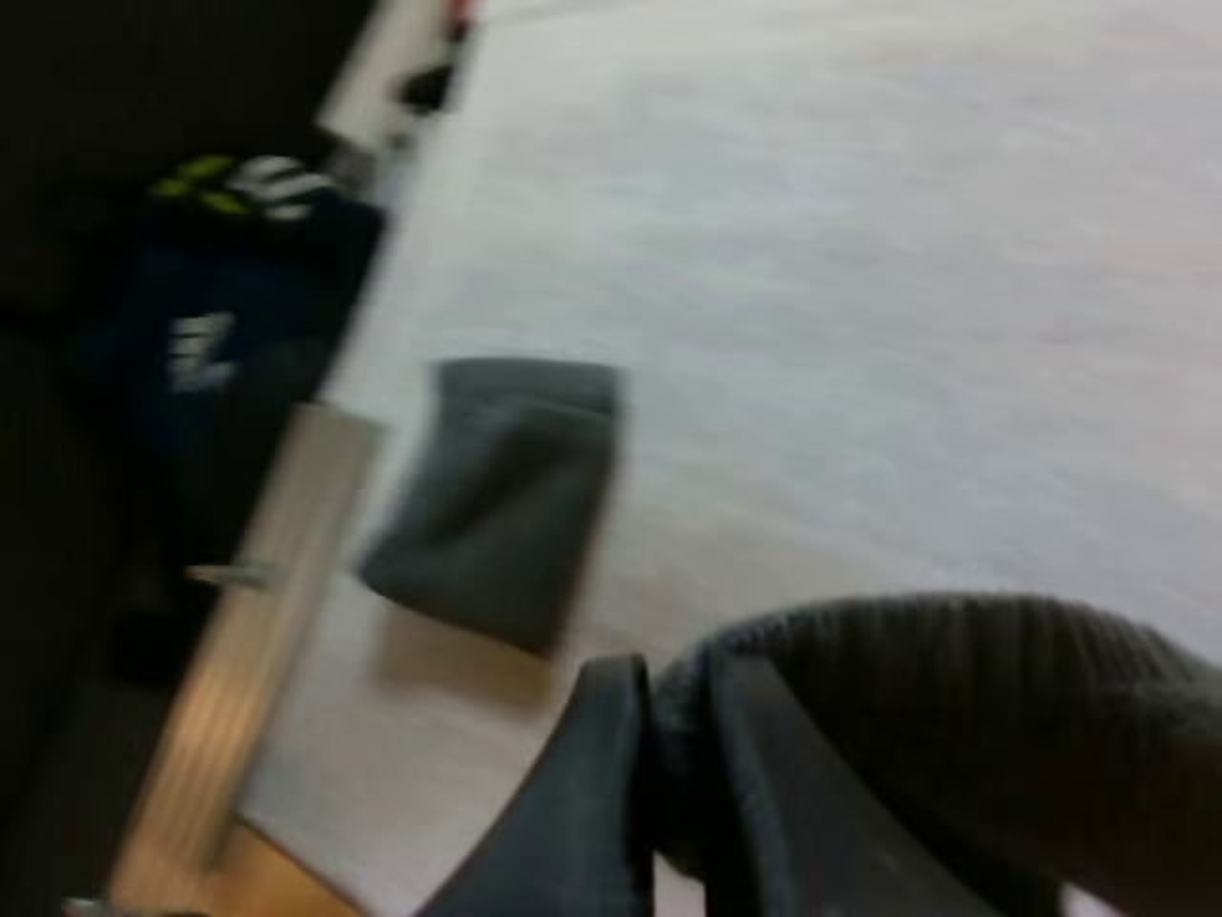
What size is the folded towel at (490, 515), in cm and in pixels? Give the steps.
True size ~ 16.2 cm
Opposite edges: (452, 626), (545, 361)
Size in the image = sqrt((545 - 452)**2 + (626 - 361)**2) = 281 px
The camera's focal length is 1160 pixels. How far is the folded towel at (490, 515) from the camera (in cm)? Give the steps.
Distance from the camera = focal length * true size / size in the image = 1160 * 16.2 / 281 = 66.9 cm
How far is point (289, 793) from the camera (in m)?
0.729
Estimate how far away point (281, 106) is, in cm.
134.5
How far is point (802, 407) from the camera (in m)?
0.572
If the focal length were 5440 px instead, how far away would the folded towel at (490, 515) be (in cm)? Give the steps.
Distance from the camera = focal length * true size / size in the image = 5440 * 16.2 / 281 = 313.6 cm
